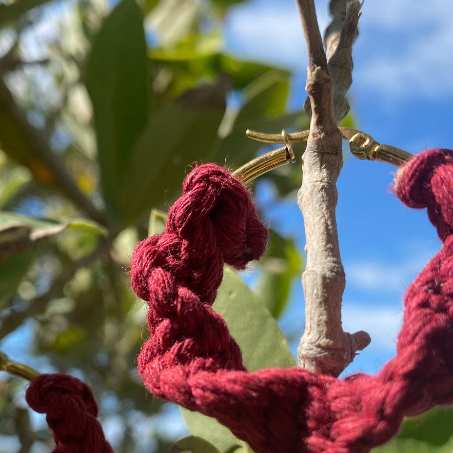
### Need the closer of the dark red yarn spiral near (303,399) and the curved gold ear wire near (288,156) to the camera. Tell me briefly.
The dark red yarn spiral, by the look of it.

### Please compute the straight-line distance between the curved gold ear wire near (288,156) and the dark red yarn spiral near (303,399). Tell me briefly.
About 1.5 in, straight-line.

